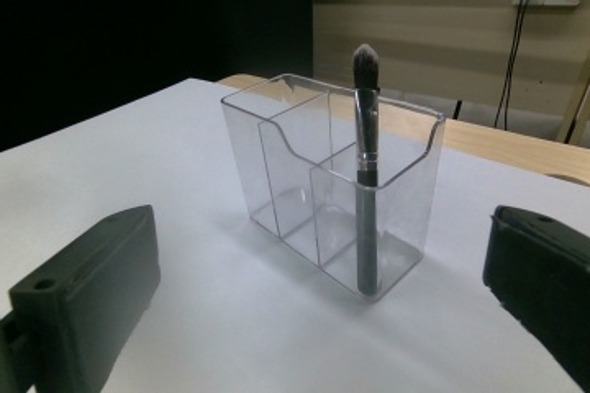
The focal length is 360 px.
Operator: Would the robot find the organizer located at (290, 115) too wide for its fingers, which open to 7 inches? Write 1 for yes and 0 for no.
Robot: 0
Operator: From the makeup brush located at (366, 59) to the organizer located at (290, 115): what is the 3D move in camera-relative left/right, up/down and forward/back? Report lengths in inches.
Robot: 1.6 inches left, 1.0 inches down, 1.1 inches forward
